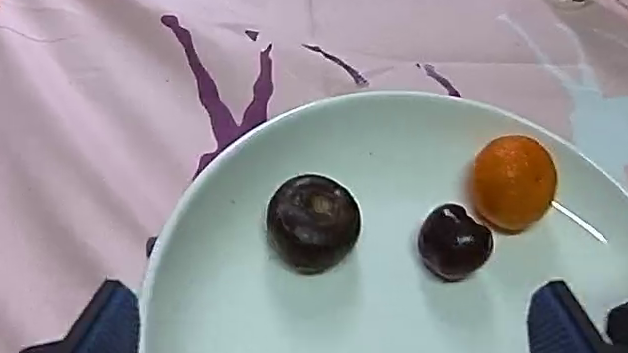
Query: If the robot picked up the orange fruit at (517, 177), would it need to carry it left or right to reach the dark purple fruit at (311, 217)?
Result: Left
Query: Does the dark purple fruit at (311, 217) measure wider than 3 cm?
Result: Yes
